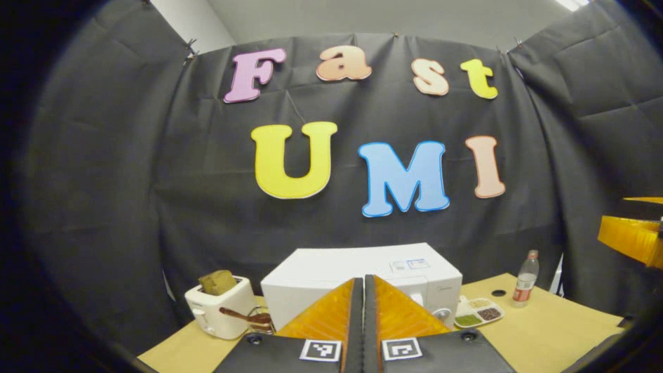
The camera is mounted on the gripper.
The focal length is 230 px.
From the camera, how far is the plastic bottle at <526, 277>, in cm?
42.4 cm.
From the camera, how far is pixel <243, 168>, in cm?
86.3 cm.
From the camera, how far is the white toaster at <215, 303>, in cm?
45.7 cm.
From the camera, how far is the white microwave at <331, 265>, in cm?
54.8 cm.
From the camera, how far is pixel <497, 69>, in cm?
90.8 cm.
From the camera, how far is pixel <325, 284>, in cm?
42.7 cm.
